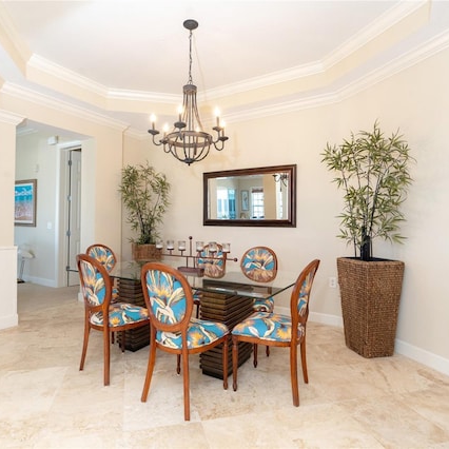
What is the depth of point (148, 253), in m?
4.469
